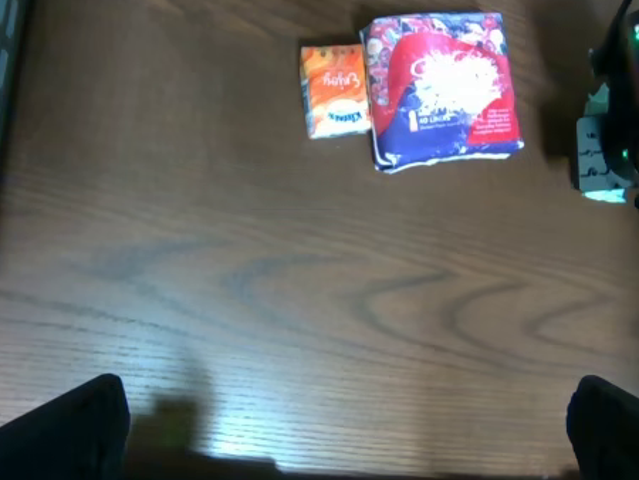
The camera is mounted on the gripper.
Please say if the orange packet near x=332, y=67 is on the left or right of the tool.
Left
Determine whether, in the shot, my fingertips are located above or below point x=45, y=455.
Above
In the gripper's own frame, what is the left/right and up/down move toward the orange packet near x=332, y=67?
Left: 1 centimeter / up: 3 centimeters
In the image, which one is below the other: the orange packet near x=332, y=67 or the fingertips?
The fingertips
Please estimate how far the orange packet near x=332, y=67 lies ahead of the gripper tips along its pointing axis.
34 centimeters
